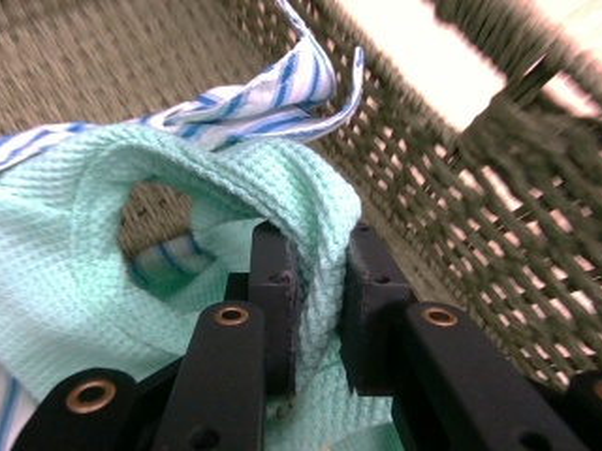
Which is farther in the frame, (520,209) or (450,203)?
(450,203)

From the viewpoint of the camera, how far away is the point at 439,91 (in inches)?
9.86

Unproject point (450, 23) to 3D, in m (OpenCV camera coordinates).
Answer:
(0.043, -0.058, 0.119)

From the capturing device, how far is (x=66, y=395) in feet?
0.174

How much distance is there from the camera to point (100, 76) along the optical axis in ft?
0.693

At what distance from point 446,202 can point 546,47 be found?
7.4 cm

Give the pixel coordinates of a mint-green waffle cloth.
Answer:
(53,254)

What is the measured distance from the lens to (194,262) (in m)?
0.184

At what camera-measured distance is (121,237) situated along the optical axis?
0.183m

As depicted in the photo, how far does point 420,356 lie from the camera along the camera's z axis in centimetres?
6.4

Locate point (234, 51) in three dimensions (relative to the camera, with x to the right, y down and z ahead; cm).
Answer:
(-3.8, -9.9, 23.1)

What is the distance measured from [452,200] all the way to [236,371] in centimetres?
13.1

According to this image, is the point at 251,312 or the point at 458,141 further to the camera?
the point at 458,141

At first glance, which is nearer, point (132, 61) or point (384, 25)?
point (132, 61)

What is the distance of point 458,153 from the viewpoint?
0.147m

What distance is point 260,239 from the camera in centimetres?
9.5
